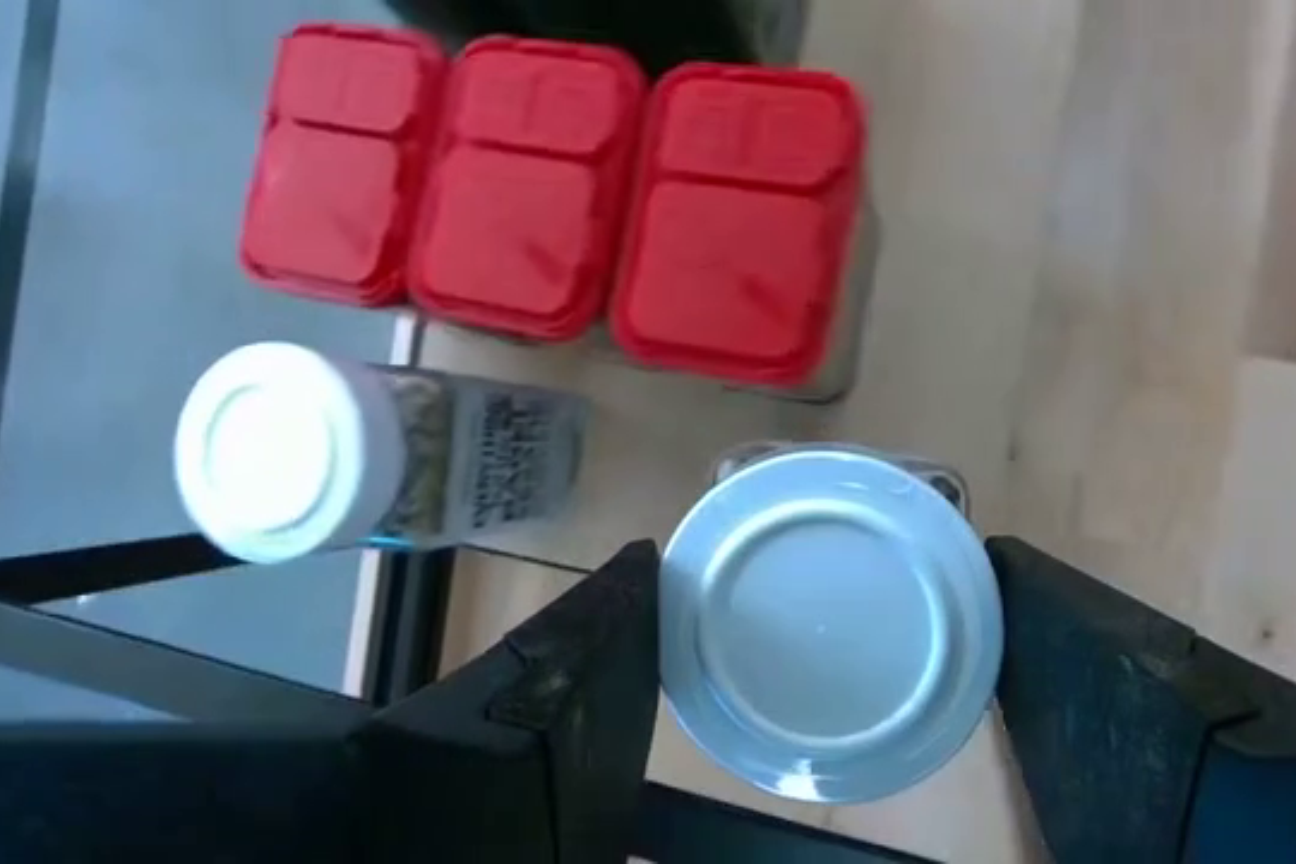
(1) The white-lidded jar at pixel (339, 454) is where the round silver-lidded jar at pixel (831, 625) has to end up. Which way does it move, left or right?
Solution: left
(2) What vertical direction in the picture is the white-lidded jar at pixel (339, 454) from the round silver-lidded jar at pixel (831, 625), up or down?
Solution: up
(3) With the round silver-lidded jar at pixel (831, 625) as the destination, does the white-lidded jar at pixel (339, 454) travel closer to the camera or farther from the camera?
Solution: closer
(4) Is the white-lidded jar at pixel (339, 454) over 8 centimeters across?
Solution: No
